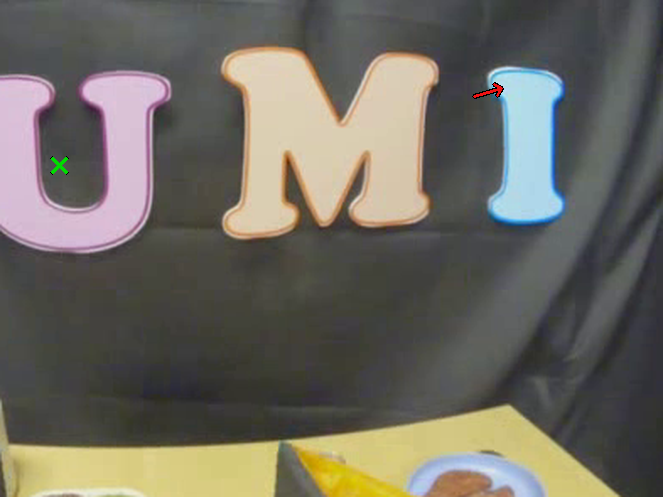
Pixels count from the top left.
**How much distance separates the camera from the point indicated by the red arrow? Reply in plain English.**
About 91.6 centimetres.

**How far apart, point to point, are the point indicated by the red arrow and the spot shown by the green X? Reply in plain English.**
I get 74.3 centimetres.

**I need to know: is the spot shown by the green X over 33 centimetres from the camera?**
Yes

